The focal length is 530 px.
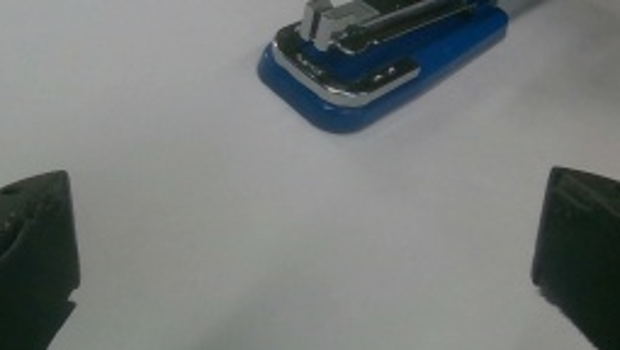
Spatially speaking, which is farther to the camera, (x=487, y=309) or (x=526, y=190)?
(x=526, y=190)

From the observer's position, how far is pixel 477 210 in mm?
204

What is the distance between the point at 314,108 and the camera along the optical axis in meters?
0.21

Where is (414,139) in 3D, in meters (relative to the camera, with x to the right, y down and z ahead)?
(0.042, -0.015, 0.223)

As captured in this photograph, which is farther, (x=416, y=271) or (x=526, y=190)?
(x=526, y=190)

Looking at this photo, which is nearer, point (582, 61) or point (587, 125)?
point (587, 125)

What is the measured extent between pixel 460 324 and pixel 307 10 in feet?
0.41

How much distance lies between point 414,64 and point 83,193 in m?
0.14

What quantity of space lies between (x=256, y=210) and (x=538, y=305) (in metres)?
0.10

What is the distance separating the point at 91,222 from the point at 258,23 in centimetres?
13.7

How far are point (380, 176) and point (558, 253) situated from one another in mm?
117

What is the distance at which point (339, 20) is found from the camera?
8.02 inches

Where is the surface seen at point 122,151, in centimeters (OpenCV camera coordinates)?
(-7.0, -0.9, 19.2)

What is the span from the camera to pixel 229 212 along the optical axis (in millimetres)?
183

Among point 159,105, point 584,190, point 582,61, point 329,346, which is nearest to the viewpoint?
point 584,190

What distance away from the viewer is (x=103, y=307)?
152mm

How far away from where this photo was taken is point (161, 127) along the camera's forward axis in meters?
0.20

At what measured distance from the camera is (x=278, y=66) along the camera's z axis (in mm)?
225

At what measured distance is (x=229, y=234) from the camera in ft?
0.58

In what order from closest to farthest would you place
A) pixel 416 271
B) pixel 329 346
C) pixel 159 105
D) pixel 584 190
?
pixel 584 190, pixel 329 346, pixel 416 271, pixel 159 105

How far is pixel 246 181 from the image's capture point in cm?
19.4

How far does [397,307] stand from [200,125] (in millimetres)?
101

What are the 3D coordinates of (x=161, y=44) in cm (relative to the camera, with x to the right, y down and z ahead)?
(-6.9, -6.0, 23.7)
